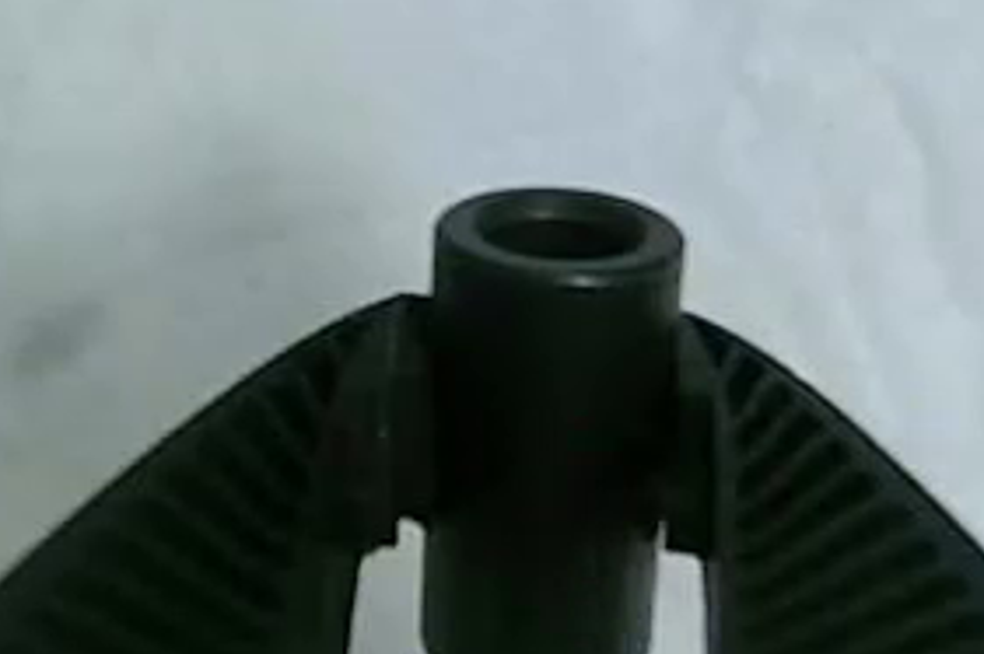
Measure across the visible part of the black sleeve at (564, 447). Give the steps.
Real span: about 2.0 cm
Edge pixels: (436, 444), (678, 450)
Span in pixels = sqrt((678 - 436)^2 + (450 - 444)^2) = 242 px
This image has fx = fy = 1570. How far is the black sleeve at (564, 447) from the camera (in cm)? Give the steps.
Distance = focal length * real span / span in pixels = 1570 * 2.0 / 242 = 13.0 cm
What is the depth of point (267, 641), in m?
0.093
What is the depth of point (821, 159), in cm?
17.9
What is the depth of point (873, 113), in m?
0.179
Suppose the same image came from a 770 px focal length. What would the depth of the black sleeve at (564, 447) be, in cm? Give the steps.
Distance = focal length * real span / span in pixels = 770 * 2.0 / 242 = 6.4 cm
